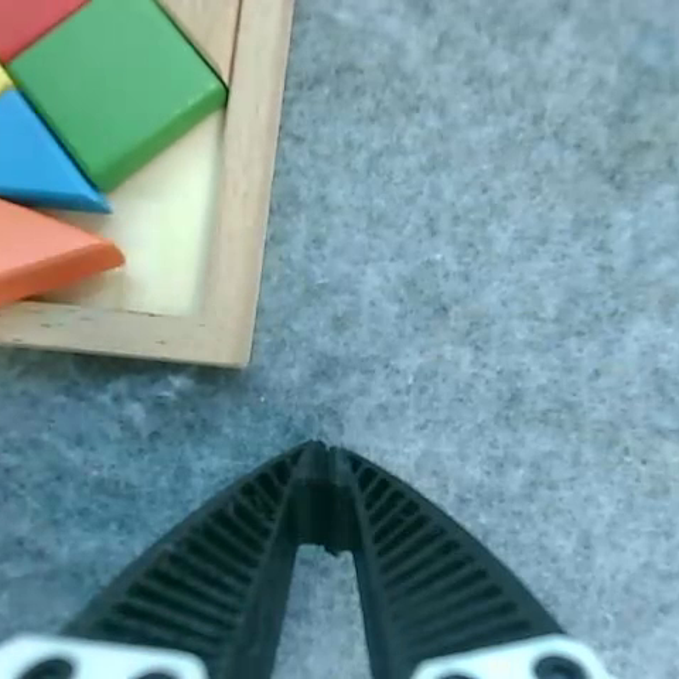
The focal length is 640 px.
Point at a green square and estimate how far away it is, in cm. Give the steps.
Position in the image: (113, 78)
Opposite edges: (52, 131), (182, 34)
Size in pixels = √((182 − 52)² + (131 − 34)²) = 162 px
Real size ≈ 3.5 cm
Depth = focal length × real size / size in pixels = 640 × 3.5 / 162 = 13.8 cm
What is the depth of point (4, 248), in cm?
12.9
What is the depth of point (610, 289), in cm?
13.8
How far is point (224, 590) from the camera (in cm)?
8.4
